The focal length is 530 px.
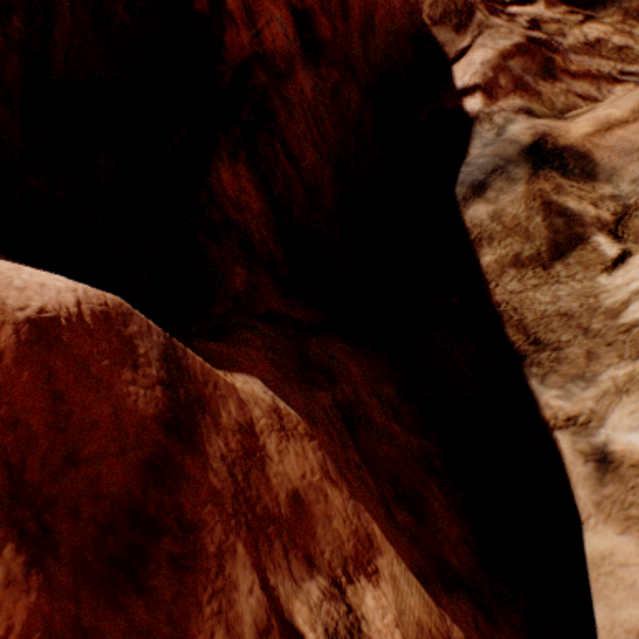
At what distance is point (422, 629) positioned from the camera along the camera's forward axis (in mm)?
3508

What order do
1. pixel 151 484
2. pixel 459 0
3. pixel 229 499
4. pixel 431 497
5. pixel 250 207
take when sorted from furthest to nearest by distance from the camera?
pixel 459 0, pixel 250 207, pixel 431 497, pixel 229 499, pixel 151 484

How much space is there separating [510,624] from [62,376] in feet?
12.5

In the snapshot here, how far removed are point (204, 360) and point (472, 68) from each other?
288 inches

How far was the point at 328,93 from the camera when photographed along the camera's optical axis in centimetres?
851

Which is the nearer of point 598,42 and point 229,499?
point 229,499

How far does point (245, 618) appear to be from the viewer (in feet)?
8.90

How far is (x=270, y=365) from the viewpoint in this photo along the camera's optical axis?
4.40 metres

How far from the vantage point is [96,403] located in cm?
262

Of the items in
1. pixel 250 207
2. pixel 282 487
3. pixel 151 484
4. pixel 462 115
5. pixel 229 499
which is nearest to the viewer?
pixel 151 484

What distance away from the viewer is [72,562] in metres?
2.28

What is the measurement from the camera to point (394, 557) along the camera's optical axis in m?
3.84

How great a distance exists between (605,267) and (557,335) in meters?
1.01

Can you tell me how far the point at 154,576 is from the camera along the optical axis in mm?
2493

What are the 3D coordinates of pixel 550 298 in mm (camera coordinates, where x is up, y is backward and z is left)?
(263, -5990, -2526)

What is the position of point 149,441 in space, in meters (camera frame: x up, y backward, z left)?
(-0.63, -2.82, 0.90)

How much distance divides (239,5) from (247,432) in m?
5.67

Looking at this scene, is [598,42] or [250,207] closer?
[250,207]

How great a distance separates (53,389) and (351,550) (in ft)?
6.97

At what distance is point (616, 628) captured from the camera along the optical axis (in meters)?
4.16

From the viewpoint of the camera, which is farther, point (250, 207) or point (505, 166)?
point (505, 166)

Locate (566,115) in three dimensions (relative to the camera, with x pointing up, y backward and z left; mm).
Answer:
(3222, -8188, -3835)

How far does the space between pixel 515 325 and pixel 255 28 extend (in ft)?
16.6
